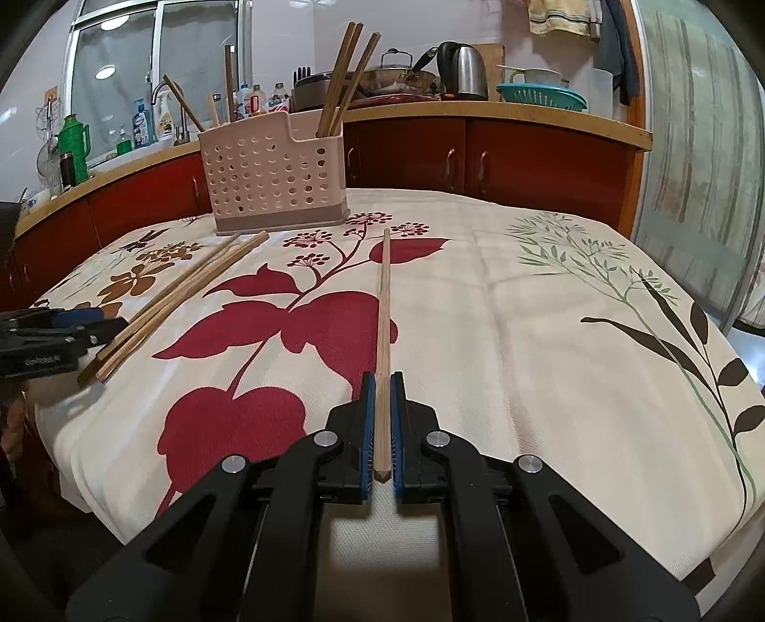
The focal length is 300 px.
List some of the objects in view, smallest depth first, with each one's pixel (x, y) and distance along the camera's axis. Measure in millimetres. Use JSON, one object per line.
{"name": "pink plastic basket", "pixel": [270, 171], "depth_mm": 298}
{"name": "teal plastic basket", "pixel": [547, 95], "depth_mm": 585}
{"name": "electric kettle", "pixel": [461, 68], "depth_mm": 611}

